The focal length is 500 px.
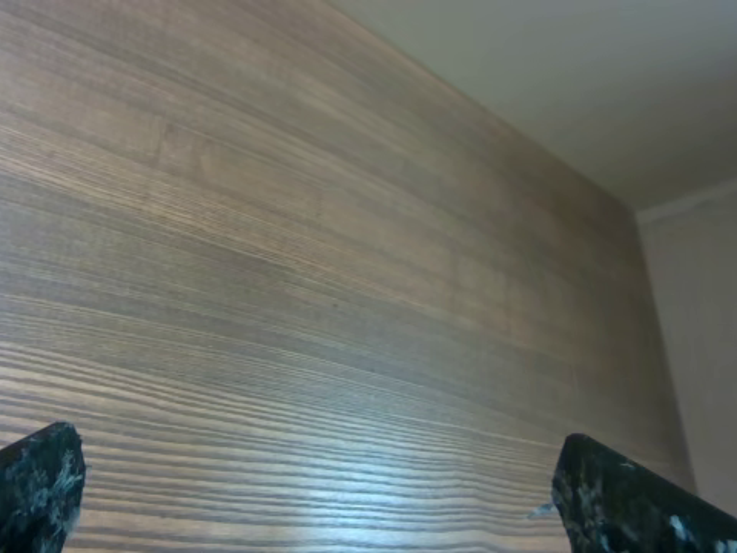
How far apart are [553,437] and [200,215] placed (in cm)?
51.7

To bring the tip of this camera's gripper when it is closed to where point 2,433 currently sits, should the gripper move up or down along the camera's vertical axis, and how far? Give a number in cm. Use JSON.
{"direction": "down", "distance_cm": 6.4}

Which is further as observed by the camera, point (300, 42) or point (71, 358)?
point (300, 42)

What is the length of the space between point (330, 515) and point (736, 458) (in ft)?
2.425

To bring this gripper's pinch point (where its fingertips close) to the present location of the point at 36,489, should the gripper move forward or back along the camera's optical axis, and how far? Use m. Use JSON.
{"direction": "back", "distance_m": 0.019}

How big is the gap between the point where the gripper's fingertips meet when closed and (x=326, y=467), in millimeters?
363

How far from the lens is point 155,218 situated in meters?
0.397

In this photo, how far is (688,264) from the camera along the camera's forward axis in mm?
961

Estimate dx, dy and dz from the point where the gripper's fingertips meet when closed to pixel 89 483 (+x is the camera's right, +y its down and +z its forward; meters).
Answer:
(-0.175, 0.103, 0.218)

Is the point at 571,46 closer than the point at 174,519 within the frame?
No

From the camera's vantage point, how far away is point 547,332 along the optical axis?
0.720 m

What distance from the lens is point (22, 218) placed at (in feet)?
1.088

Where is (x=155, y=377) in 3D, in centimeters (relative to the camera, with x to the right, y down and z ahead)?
(-15.9, 7.5, 36.0)

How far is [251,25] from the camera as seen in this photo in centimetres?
53.2

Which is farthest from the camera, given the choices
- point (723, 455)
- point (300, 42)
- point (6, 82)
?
point (723, 455)

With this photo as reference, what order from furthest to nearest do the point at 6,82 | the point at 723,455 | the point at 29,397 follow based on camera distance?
the point at 723,455 → the point at 6,82 → the point at 29,397

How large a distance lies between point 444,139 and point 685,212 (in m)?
0.571

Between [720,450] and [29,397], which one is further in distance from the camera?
[720,450]

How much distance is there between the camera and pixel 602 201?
979 millimetres

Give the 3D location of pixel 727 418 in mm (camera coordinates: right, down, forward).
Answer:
(580, 231, 852)

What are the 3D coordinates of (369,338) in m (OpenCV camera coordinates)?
(0.000, 0.063, 0.507)

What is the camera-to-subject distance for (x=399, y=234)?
58.4 cm

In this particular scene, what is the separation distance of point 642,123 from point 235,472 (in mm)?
812

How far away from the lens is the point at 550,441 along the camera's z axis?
2.129ft

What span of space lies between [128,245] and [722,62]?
805 mm

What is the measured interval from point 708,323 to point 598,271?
0.224 m

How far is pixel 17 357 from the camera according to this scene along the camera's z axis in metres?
0.306
